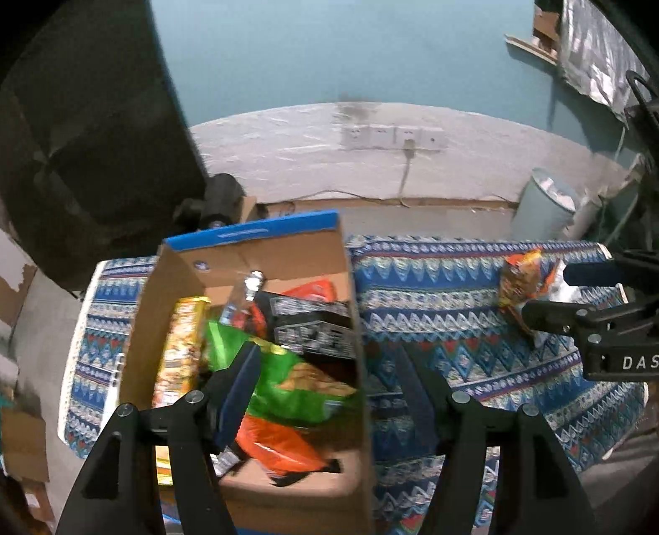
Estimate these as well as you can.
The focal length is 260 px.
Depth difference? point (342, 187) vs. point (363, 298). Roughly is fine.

598 millimeters

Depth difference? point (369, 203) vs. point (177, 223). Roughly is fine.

286 millimeters

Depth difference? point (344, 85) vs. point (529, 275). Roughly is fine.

327 millimeters

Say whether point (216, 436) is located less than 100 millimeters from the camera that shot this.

Yep

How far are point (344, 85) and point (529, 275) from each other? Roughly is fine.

656 millimeters

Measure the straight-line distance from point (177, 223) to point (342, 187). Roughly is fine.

577 millimeters

